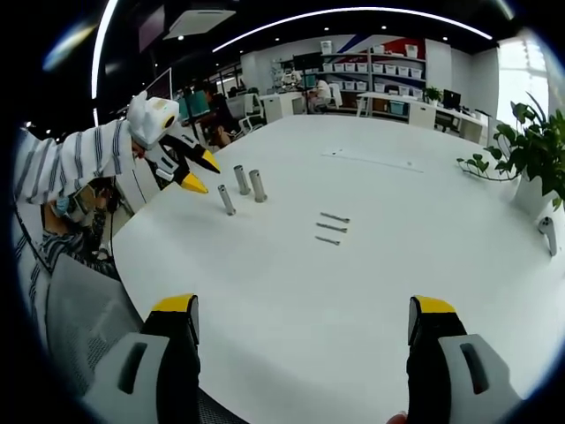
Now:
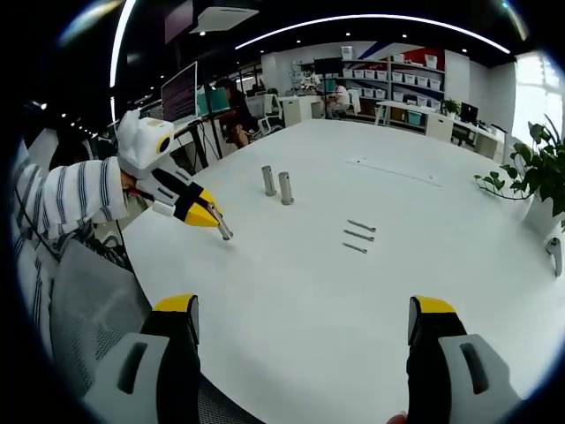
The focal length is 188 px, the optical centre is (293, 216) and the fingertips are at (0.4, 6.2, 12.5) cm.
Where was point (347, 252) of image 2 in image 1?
[319, 245]
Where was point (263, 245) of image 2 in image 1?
[237, 243]
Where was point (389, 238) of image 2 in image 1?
[365, 229]
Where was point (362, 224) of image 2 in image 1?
[335, 216]
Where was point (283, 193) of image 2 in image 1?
[256, 191]
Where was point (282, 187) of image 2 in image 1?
[254, 185]
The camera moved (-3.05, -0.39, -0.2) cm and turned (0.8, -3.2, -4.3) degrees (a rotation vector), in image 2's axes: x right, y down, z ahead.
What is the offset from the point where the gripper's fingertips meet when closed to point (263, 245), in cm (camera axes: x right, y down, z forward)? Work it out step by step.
Same point in image 1: (237, 243)
Lens distortion: too large to triangulate
Depth ≈ 29.8 cm
Right of the camera ≈ -4.9 cm
Down from the camera ≈ 4.7 cm
From the fingertips = (right, down, depth) - fingertips = (-4.9, 4.7, 29.8) - (0.4, 6.2, 12.5) = (-5.3, -1.5, 17.3) cm
If I closed now, would that point be between the fingertips? no
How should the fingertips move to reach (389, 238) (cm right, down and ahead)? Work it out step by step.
Same point in image 1: (365, 229)
Lens distortion: too large to triangulate
Depth ≈ 27.5 cm
Right of the camera ≈ 15.6 cm
Down from the camera ≈ 3.7 cm
From the fingertips = (right, down, depth) - fingertips = (15.6, 3.7, 27.5) - (0.4, 6.2, 12.5) = (15.2, -2.5, 15.0) cm
If I closed now, would that point be between the fingertips? no
